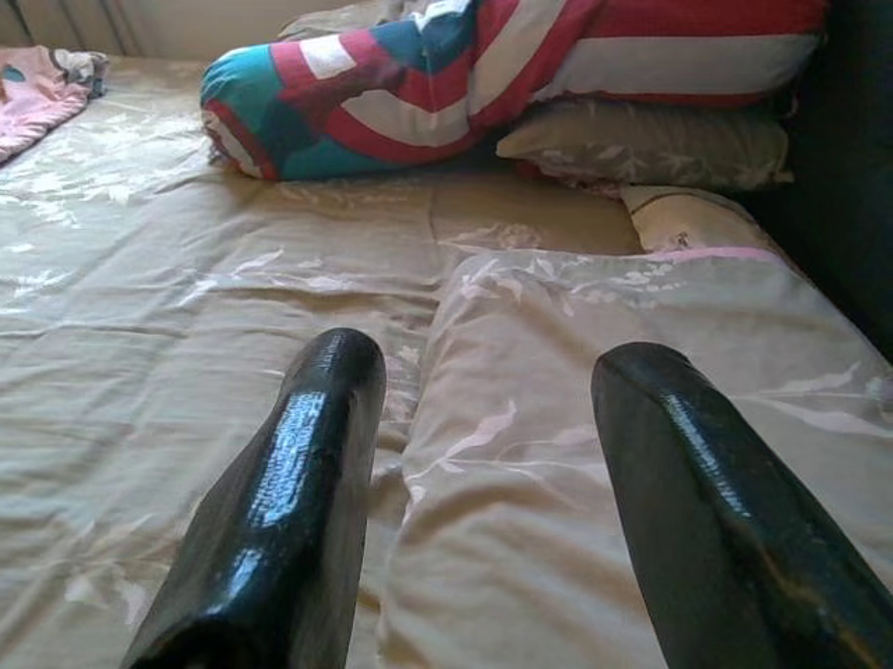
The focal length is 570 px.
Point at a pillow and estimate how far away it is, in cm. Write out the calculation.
Position in the image: (583, 140)
Edge pixels: (507, 135), (786, 152)
Apparent span = sqrt((786 - 507)**2 + (152 - 135)**2) = 280 px
True span ~ 37.8 cm
Depth = focal length * true span / apparent span = 570 * 37.8 / 280 = 77.0 cm
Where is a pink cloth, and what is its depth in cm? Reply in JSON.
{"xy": [48, 84], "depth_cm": 99.4}
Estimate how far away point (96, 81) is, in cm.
103.2
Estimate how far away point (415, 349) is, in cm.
58.2
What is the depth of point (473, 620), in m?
0.282
